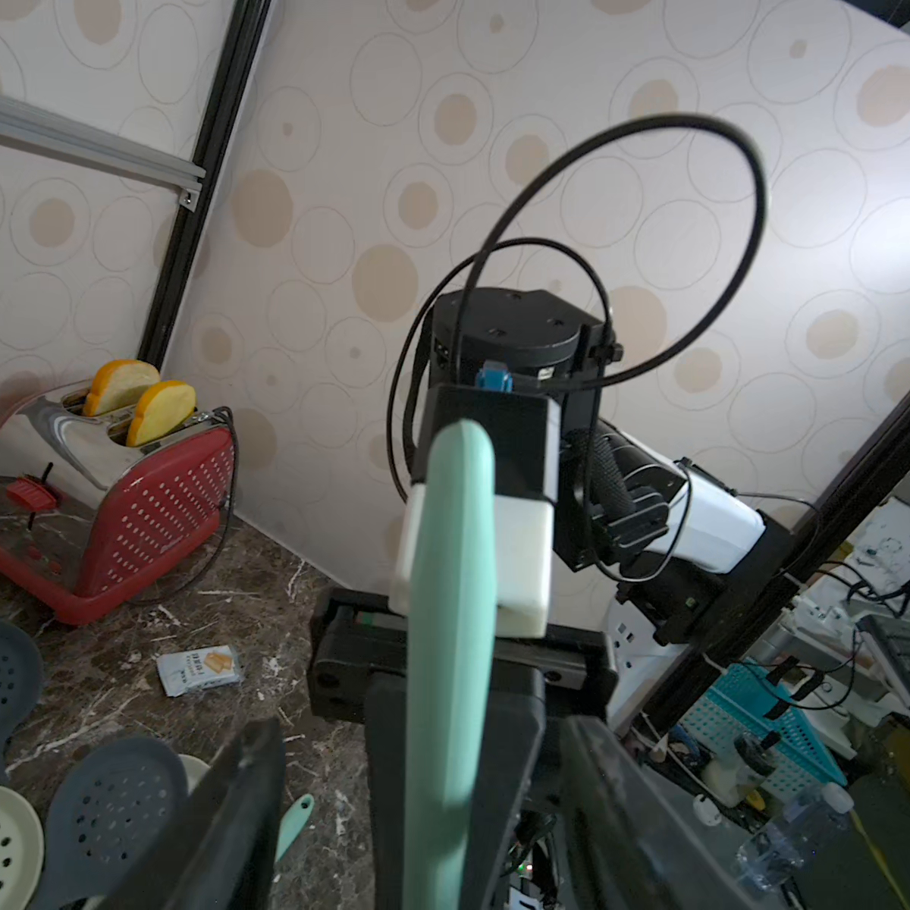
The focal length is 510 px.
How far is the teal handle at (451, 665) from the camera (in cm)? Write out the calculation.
Physical size: about 1.2 cm
Edges: (407, 663), (490, 667)
Size in pixels = sqrt((490 - 407)^2 + (667 - 663)^2) = 83 px
Depth = focal length * physical size / size in pixels = 510 * 1.2 / 83 = 7.4 cm
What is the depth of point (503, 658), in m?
0.163
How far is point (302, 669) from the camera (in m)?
0.668
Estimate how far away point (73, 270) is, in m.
0.682
